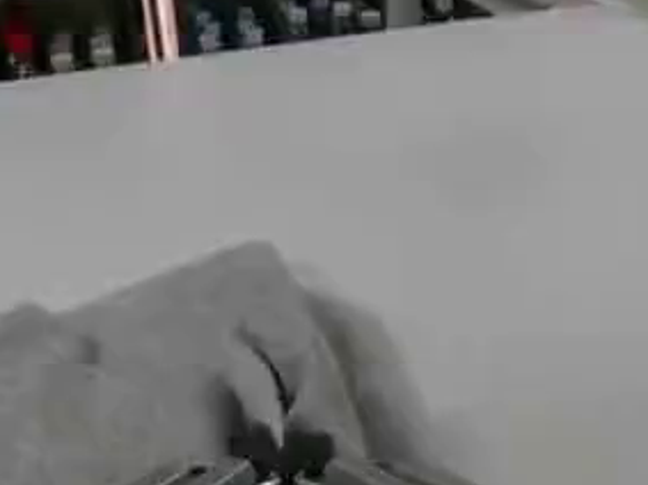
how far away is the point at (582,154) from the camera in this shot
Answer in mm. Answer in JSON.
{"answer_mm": 426}
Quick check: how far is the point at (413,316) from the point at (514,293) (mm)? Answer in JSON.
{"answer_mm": 45}
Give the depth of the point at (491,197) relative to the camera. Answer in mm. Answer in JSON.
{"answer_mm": 386}
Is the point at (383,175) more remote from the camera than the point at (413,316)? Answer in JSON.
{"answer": true}
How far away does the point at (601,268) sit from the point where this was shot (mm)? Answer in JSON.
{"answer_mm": 334}
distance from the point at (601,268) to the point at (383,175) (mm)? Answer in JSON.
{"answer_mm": 125}
